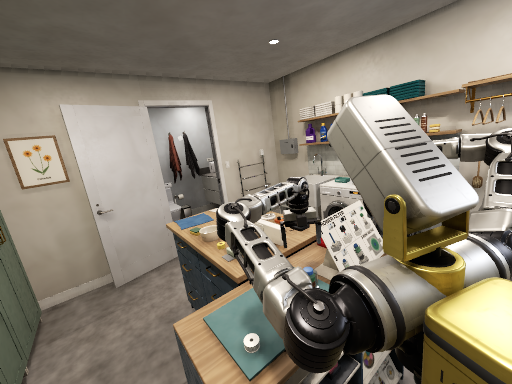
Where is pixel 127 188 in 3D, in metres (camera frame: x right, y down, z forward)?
(-1.580, -0.043, 2.733)

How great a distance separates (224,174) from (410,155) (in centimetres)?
343.7

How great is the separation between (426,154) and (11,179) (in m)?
3.317

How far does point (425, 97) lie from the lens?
7.101ft

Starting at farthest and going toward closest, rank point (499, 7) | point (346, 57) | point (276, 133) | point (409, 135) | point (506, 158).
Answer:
point (276, 133)
point (346, 57)
point (499, 7)
point (506, 158)
point (409, 135)

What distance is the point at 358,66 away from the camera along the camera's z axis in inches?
109.58

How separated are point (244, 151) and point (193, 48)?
6.059 feet

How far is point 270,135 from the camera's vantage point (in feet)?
13.820

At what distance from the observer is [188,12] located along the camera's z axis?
1.657 meters

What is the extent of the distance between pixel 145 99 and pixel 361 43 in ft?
9.132

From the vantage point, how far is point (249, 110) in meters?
3.868

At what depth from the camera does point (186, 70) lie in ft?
9.413

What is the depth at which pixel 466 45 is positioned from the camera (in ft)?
6.626

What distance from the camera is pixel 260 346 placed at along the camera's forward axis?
0.732 metres

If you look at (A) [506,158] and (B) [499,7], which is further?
(B) [499,7]

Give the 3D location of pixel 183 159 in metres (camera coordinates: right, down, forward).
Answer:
(-1.630, -0.731, 4.999)

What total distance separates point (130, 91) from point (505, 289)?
341.7cm

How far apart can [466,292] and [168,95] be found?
3438mm

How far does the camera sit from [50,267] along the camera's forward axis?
2.486m

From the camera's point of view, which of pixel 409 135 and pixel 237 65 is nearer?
pixel 409 135

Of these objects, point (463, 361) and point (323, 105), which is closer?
point (463, 361)

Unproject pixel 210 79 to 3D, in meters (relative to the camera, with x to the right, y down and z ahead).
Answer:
(-0.693, -1.712, 3.384)

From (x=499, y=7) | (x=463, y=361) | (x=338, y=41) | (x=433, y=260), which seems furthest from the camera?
(x=338, y=41)
